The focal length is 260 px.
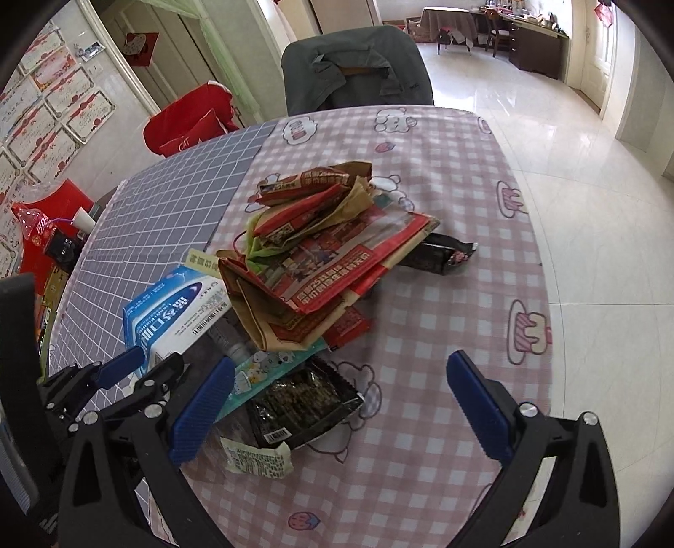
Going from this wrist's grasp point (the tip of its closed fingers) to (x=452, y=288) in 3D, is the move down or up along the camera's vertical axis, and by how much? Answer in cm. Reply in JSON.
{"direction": "up", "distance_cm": 3.2}

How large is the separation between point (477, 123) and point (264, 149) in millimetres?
339

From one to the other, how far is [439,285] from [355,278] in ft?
0.26

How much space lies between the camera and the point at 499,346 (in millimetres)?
172

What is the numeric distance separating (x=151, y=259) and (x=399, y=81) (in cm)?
89.1

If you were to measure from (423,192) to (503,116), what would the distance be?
1.92 m

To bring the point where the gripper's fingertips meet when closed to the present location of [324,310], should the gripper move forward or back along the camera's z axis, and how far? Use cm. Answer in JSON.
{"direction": "forward", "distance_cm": 5.0}

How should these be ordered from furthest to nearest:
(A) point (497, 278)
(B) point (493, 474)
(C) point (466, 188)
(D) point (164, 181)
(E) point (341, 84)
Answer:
(E) point (341, 84) → (D) point (164, 181) → (C) point (466, 188) → (A) point (497, 278) → (B) point (493, 474)

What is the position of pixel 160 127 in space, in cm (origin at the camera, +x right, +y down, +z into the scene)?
(-73.1, -63.7, 73.7)

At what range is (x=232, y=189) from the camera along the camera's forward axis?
0.35 m

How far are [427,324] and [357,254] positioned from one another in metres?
0.08

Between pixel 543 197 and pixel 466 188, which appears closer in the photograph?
pixel 466 188

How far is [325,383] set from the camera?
172mm

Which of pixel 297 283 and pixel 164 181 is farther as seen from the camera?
pixel 164 181

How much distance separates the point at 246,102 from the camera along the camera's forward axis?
171.4 centimetres

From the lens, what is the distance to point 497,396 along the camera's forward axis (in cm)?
7.4

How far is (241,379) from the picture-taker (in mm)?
180

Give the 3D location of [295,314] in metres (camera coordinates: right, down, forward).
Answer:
(-0.029, 0.022, 0.176)

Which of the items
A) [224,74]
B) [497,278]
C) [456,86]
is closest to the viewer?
[497,278]

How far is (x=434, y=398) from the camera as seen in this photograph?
0.558 ft

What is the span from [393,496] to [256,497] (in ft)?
0.39

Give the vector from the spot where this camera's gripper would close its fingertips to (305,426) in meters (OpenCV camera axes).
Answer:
(-0.024, 0.063, 0.031)

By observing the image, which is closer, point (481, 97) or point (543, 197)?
point (543, 197)

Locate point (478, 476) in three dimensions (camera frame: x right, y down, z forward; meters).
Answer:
(0.105, 0.144, 0.132)

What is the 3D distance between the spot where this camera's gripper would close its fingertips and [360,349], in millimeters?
77

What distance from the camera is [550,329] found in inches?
6.39

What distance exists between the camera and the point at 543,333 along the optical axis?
16.3 cm
